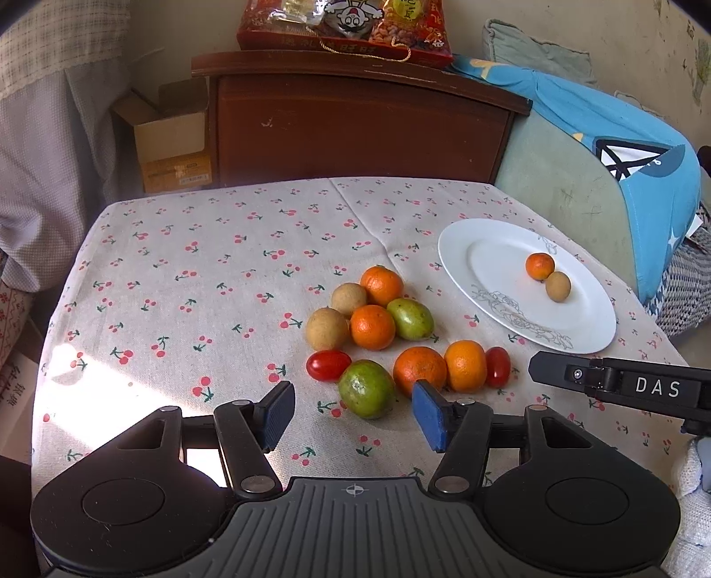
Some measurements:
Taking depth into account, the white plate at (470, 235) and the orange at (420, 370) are 8.2 in apart.
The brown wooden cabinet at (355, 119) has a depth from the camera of 15.0 in.
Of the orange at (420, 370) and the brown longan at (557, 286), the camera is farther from the brown longan.
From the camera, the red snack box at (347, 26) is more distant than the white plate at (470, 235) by 3.5 in.
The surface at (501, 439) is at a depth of 3.4 in.
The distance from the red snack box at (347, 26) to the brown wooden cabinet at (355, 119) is 9.7 in.
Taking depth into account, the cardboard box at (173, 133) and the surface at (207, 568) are 22.0 in apart.
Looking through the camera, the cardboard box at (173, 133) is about 16.2 in away.
